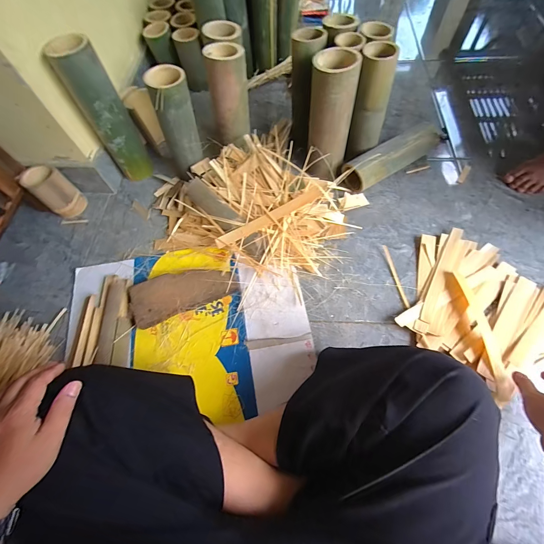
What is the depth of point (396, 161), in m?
0.74
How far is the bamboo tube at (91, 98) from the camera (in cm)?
71.8
